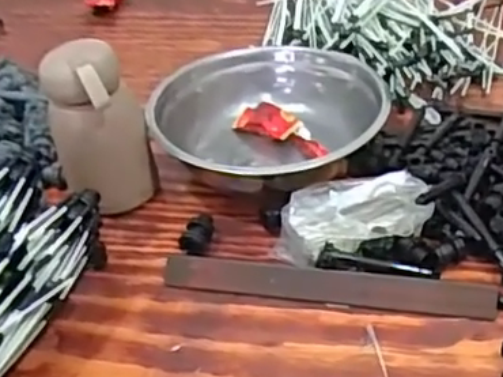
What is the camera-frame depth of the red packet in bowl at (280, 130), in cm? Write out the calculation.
Opposite edges: (236, 119), (327, 152)
Real span across the line of sight ≈ 9.7 cm
Apparent span = √((327 - 236)² + (152 - 119)²) = 97 px
Focal length ≈ 770 px
Depth = focal length · real span / apparent span = 770 · 9.7 / 97 = 77.0 cm
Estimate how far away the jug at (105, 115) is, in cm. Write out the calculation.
Opposite edges: (77, 39), (119, 214)
Real span across the line of sight ≈ 16.1 cm
Apparent span = √((119 - 77)² + (214 - 39)²) = 180 px
Depth = focal length · real span / apparent span = 770 · 16.1 / 180 = 68.9 cm
